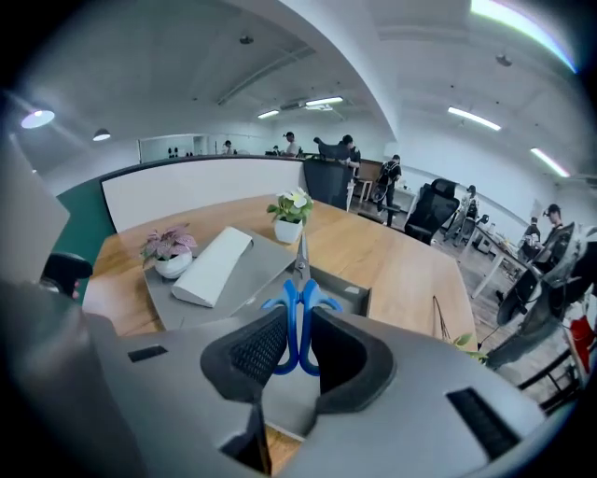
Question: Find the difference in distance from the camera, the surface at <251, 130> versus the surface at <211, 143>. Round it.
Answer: It's 0.7 meters farther away.

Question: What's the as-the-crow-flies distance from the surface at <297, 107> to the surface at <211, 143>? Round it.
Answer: ~3.4 meters

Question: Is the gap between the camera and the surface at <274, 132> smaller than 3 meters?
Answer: no

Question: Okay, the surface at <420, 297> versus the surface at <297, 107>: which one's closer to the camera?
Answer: Closer: the surface at <420, 297>

